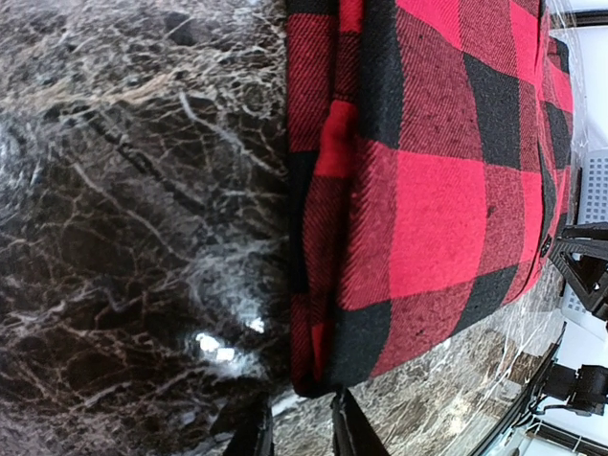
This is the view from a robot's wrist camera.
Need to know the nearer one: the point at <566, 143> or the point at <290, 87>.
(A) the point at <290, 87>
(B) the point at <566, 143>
(A) the point at <290, 87>
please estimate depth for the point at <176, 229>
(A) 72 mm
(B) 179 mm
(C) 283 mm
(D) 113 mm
(A) 72 mm
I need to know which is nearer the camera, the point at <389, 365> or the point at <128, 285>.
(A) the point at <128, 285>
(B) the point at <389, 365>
(A) the point at <128, 285>
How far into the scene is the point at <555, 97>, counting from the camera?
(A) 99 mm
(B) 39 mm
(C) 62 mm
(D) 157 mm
(D) 157 mm
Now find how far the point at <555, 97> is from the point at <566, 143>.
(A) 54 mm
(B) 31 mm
(B) 31 mm
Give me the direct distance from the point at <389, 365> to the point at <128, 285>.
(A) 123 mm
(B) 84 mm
(B) 84 mm
